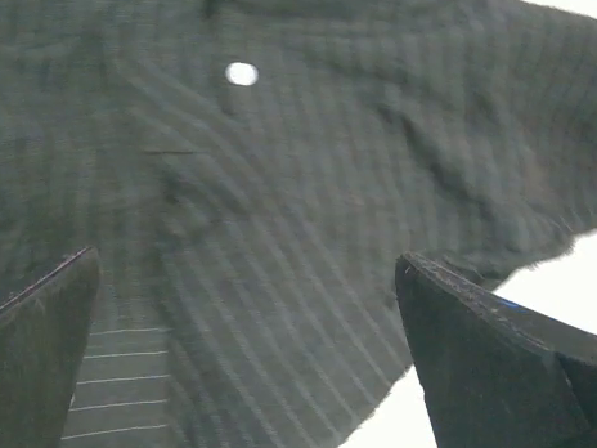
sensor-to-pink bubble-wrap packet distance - no pink bubble-wrap packet visible
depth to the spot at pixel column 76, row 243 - 0.215 m
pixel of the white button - column 242, row 74
